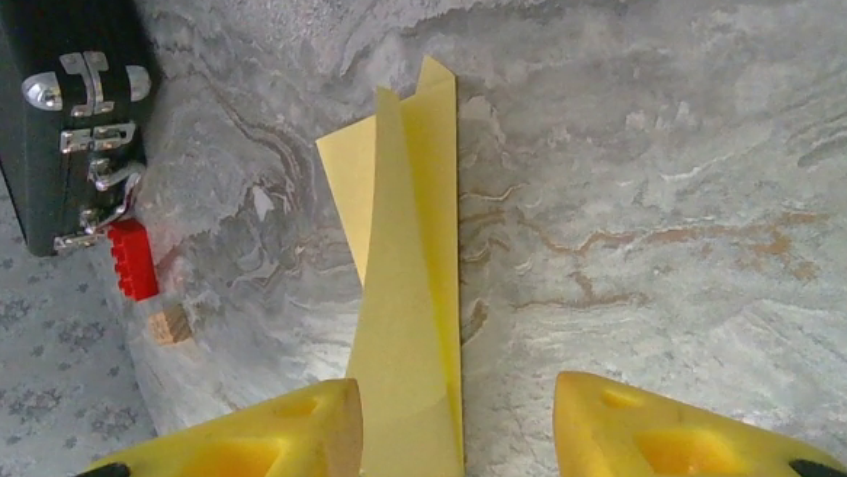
Tool tip moves 100 mm along its heading. Still short of the tiny tan block afterwards?
Yes
Left/right offset of the tiny tan block with respect to the end effector? I need it in mm. Count left as positive.
224
